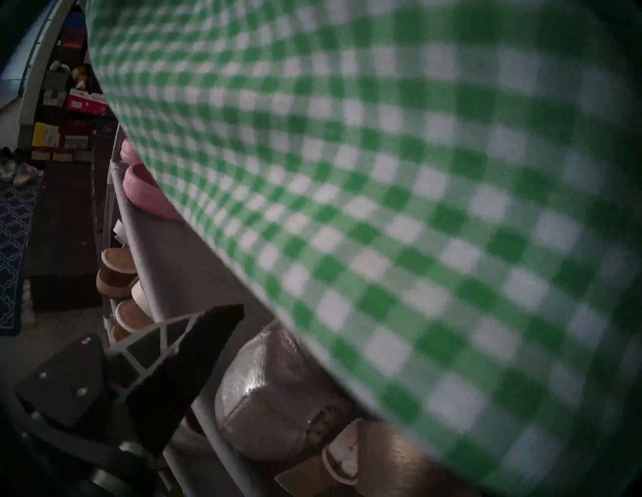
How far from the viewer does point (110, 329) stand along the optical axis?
44.2 cm

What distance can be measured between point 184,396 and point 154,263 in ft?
0.577

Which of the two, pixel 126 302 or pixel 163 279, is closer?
pixel 163 279

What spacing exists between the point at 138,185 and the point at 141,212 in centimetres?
3.0

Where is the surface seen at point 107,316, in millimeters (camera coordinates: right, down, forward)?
(-449, 155, 453)

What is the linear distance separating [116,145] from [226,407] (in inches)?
15.20

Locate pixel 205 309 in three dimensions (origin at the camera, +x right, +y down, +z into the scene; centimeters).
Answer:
(-9.4, 5.6, 19.9)

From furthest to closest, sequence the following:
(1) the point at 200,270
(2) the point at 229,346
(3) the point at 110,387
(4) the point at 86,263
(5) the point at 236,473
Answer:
(4) the point at 86,263, (1) the point at 200,270, (2) the point at 229,346, (5) the point at 236,473, (3) the point at 110,387

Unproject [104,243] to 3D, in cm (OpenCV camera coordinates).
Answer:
(-37.4, 0.0, 38.0)

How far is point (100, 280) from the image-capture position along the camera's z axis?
0.314 metres

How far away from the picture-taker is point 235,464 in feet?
0.369

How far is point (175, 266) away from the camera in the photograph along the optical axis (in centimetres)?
22.3

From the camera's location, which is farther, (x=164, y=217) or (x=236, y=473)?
(x=164, y=217)

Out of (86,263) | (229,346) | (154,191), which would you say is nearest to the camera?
(229,346)

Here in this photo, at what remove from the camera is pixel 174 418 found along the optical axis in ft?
0.219

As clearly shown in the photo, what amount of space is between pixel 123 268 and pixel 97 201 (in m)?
0.742

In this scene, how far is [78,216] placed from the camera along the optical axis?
920 millimetres

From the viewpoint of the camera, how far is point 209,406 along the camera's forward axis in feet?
0.431

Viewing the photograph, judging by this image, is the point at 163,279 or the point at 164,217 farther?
the point at 164,217

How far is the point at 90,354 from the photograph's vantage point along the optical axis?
0.053 m

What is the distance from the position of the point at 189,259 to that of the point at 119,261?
17.1 cm

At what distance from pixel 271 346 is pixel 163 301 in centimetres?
12.2

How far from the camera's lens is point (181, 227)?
0.281m
